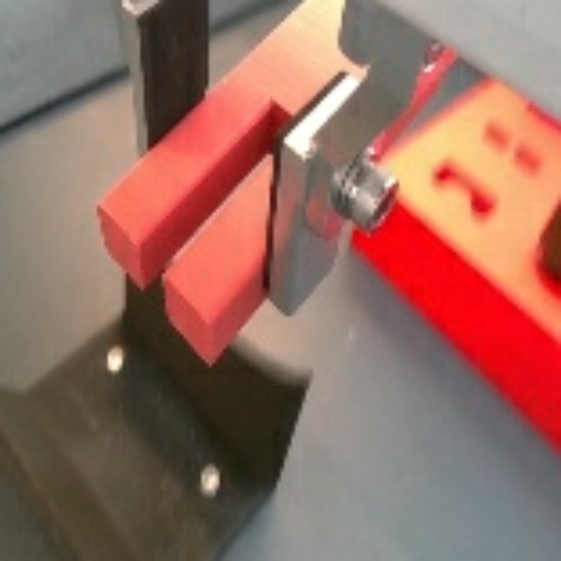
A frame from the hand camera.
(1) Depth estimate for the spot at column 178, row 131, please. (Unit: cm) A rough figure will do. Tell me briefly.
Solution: It's 15 cm away.
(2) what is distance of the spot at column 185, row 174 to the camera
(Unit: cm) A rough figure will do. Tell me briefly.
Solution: 15 cm or so.
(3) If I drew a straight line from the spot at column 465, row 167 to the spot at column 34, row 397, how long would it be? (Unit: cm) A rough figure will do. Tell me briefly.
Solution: approx 30 cm
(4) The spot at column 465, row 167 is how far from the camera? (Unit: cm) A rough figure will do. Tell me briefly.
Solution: The camera is 41 cm from the spot at column 465, row 167.
